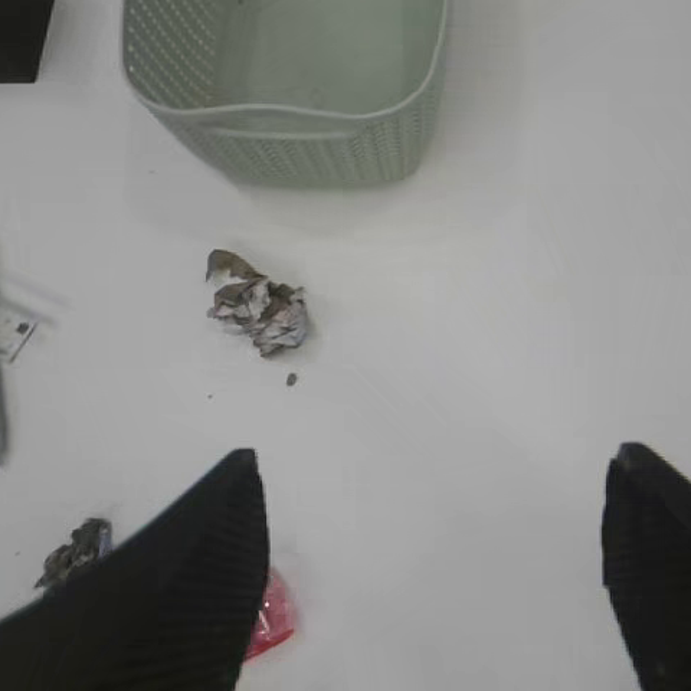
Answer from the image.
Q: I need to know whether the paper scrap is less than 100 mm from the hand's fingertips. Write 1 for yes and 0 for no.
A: 0
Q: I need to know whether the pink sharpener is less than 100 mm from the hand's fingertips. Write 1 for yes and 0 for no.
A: 0
